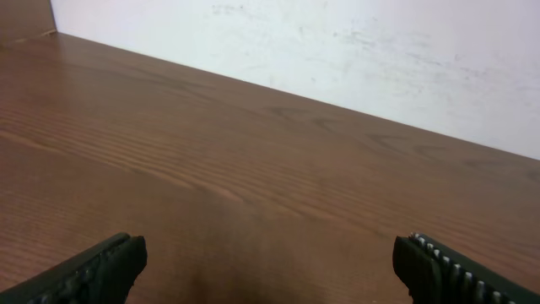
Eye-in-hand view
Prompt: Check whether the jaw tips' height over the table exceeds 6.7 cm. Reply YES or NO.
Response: YES

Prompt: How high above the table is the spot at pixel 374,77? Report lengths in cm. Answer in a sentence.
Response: Its height is 8.2 cm.

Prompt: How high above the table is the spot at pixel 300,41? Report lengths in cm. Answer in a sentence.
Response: It's 11.2 cm up.

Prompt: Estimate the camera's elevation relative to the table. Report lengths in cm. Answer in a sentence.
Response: The camera is at 24.4 cm.

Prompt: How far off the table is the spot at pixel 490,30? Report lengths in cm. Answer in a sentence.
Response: Its height is 21.6 cm.

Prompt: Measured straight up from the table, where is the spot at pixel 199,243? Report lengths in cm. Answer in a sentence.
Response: Its height is 0.0 cm.

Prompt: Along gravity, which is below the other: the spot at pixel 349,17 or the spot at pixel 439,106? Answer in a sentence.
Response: It's the spot at pixel 439,106.

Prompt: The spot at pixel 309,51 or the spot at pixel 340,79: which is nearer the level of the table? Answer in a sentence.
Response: It's the spot at pixel 340,79.

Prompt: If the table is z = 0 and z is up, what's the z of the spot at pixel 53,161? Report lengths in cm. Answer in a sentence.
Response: It's 0.0 cm up.

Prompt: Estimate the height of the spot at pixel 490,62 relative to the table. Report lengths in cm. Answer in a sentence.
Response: It's 16.6 cm up.

